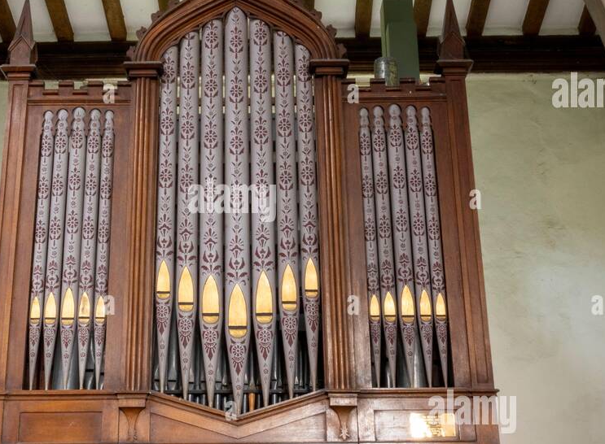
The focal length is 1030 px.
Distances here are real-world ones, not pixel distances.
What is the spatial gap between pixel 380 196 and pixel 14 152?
200 centimetres

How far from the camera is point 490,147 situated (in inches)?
357

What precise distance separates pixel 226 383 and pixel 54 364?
2.86 feet

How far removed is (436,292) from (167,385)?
1.44m

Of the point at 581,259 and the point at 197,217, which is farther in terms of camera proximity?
the point at 581,259

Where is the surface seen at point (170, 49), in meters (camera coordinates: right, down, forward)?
(-0.75, -0.99, 5.87)

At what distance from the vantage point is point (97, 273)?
5.23m

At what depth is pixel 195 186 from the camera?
5.45m

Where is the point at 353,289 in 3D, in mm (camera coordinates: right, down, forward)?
(258, 345, 5240)

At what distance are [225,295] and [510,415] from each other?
3.79 m

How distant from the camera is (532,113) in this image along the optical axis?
362 inches

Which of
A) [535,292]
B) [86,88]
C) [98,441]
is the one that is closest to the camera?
[98,441]

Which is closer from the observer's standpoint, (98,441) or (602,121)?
(98,441)

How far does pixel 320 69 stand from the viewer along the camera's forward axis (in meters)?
5.77

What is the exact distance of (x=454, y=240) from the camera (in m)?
5.41

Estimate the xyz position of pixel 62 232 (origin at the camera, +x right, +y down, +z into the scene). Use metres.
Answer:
(-1.26, 0.06, 5.36)

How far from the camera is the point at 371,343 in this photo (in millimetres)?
5159

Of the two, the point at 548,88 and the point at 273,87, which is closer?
the point at 273,87

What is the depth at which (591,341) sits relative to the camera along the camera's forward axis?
8477 millimetres

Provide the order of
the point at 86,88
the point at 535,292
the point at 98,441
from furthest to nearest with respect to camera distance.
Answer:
the point at 535,292, the point at 86,88, the point at 98,441

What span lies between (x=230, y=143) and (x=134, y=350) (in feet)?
4.18

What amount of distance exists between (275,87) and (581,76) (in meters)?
4.49

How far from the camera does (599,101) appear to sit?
8.86 metres
